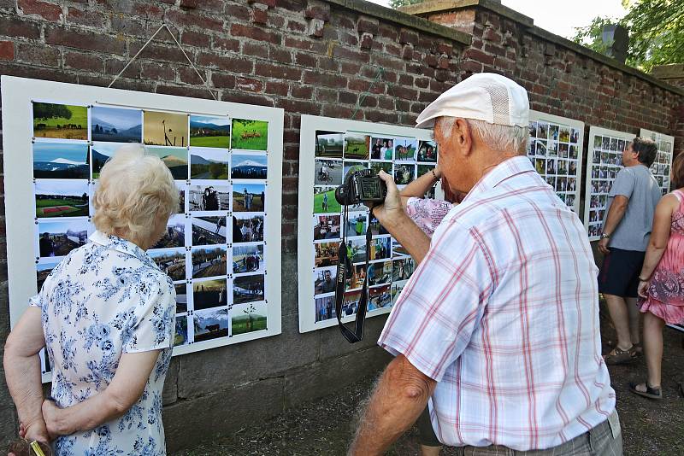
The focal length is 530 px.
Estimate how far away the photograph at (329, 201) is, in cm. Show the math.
Edge pixels: (313, 205), (341, 205)
Physical span ≈ 19.1 cm
Span in pixels = 341 − 313 = 28 px
Distance from the camera = focal length × physical span ÷ span in pixels = 530 × 19.1 ÷ 28 = 361.5 cm
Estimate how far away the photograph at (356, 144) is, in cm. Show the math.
Edge pixels: (356, 133), (356, 159)
Physical span ≈ 18.7 cm
Span in pixels = 159 − 133 = 26 px
Distance from the camera = focal length × physical span ÷ span in pixels = 530 × 18.7 ÷ 26 = 381.2 cm
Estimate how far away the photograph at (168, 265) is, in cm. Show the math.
Edge pixels: (148, 253), (185, 253)
Physical span ≈ 20.4 cm
Span in pixels = 185 − 148 = 37 px
Distance from the camera = focal length × physical span ÷ span in pixels = 530 × 20.4 ÷ 37 = 292.2 cm
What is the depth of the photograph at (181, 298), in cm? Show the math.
Edge pixels: (180, 284), (182, 312)
Physical span ≈ 16.1 cm
Span in pixels = √((182 − 180)² + (312 − 284)²) = 28 px
Distance from the camera = focal length × physical span ÷ span in pixels = 530 × 16.1 ÷ 28 = 304.8 cm
